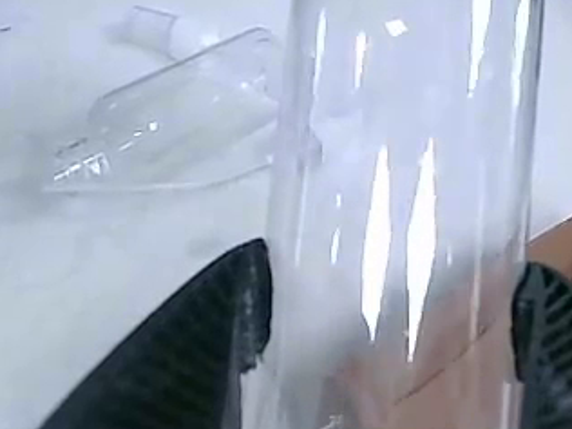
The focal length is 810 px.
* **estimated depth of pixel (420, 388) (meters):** 0.13
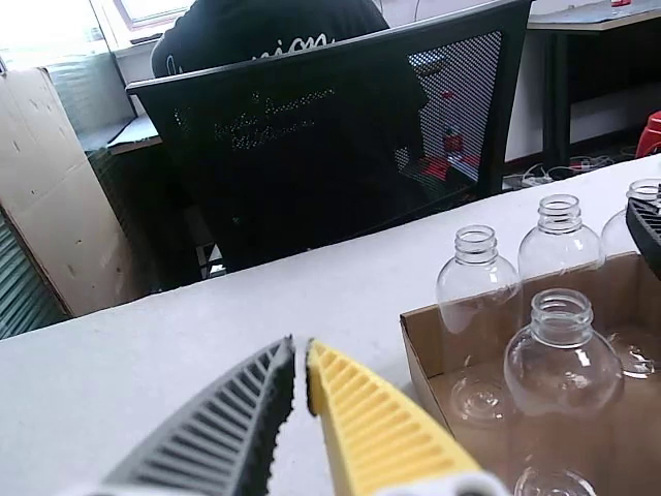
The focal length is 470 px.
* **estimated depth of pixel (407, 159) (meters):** 0.73
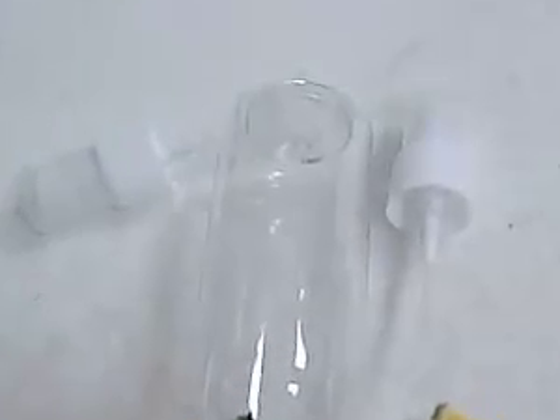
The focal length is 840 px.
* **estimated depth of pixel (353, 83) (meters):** 0.28
